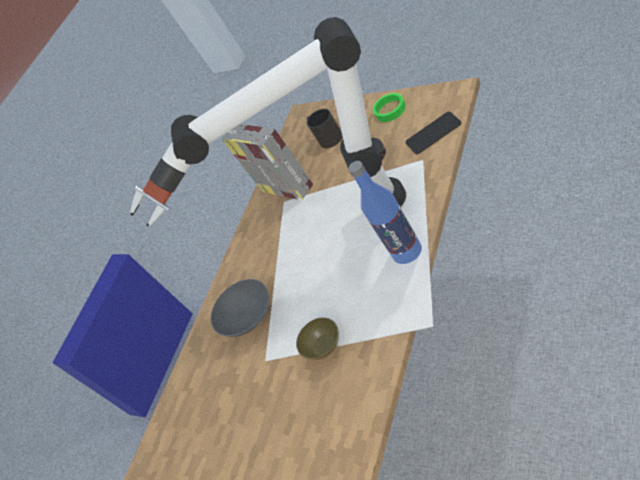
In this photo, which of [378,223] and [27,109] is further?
[27,109]

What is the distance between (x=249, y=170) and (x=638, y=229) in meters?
1.385

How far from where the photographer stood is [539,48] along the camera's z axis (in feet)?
10.495

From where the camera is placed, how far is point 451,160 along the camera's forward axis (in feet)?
5.773

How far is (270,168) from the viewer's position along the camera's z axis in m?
1.859

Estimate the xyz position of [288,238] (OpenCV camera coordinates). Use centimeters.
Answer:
(-8.4, -0.4, 185.4)

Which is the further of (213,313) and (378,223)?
(213,313)

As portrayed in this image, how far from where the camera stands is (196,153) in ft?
5.191

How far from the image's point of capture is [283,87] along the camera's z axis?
148.1 cm

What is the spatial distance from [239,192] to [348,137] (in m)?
2.035

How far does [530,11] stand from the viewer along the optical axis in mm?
3391

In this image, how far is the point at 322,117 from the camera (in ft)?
6.627

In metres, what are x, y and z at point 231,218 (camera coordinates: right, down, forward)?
(-0.441, -0.107, 3.463)

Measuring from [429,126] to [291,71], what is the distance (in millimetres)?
537

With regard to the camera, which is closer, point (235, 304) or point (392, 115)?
point (235, 304)

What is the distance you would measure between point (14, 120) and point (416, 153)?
178.87 inches

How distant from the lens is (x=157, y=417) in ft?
5.512
